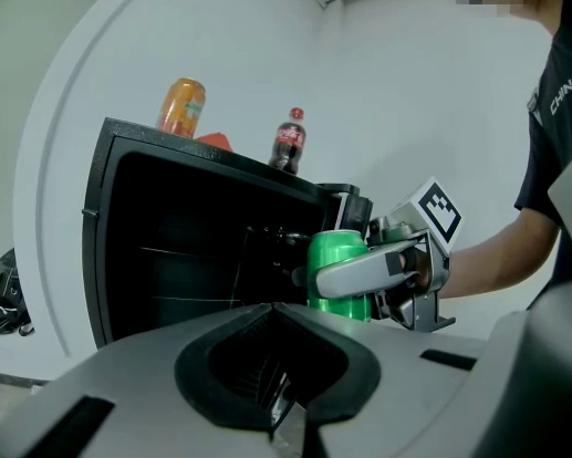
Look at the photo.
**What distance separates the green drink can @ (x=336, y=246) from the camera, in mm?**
Maybe 160 mm.

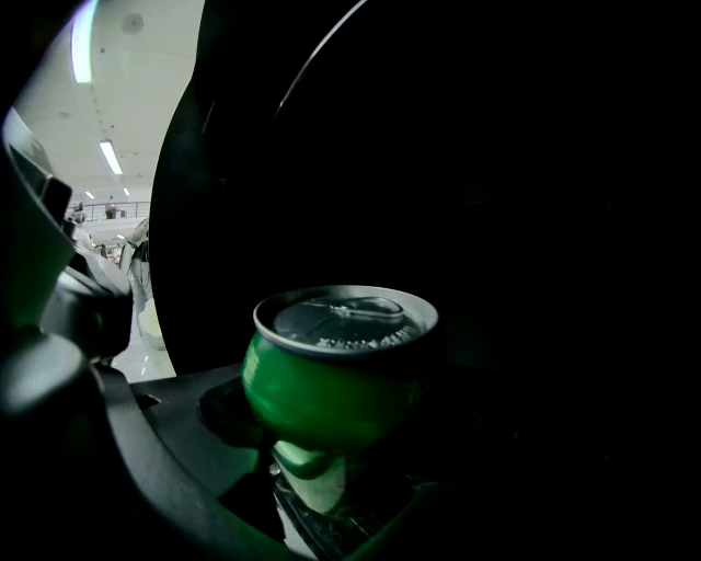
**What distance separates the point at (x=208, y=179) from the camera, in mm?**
Maybe 111 mm.

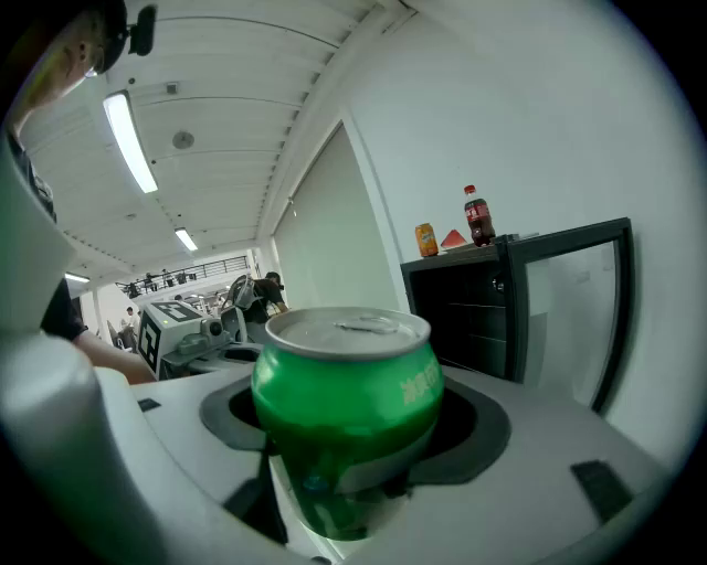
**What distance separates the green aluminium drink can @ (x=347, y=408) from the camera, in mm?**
Maybe 58 mm.

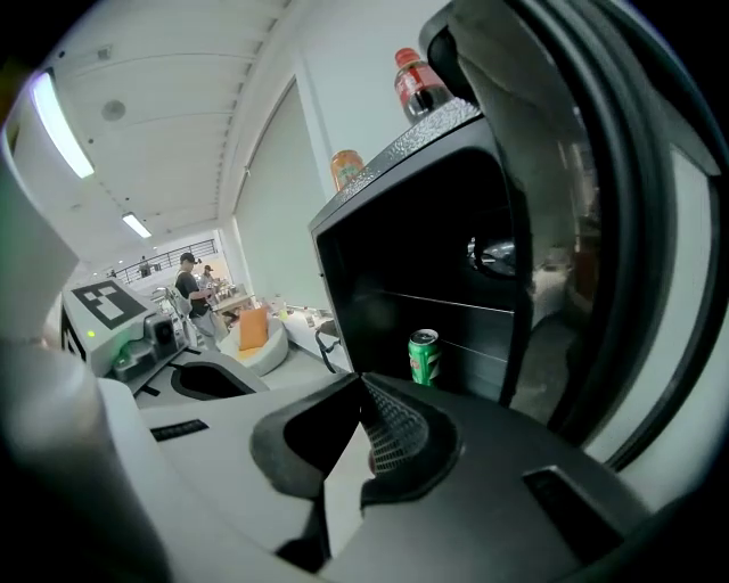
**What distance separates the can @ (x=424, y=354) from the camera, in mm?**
Maybe 299 mm.

